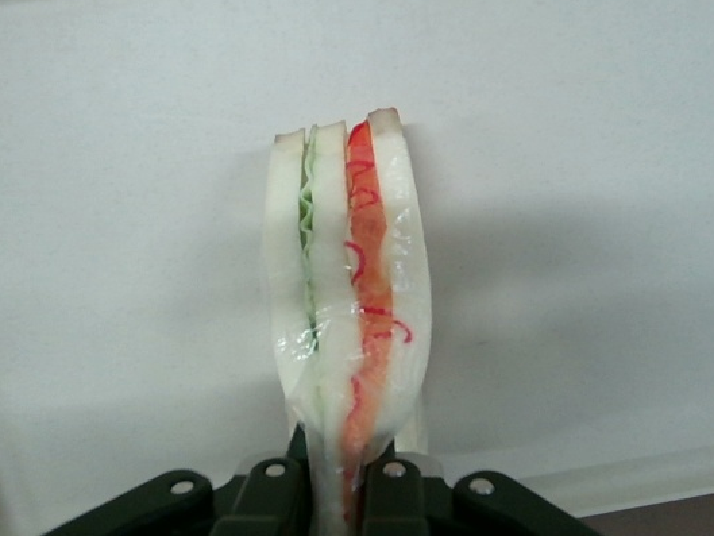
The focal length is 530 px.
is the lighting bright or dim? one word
Dim
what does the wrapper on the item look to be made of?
It looks like thin, clear plastic film.
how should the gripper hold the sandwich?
Grip it gently so the soft bread and filling don't get squashed.
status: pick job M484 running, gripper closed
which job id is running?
The running job is M484.
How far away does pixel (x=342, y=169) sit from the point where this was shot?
~17.4 cm
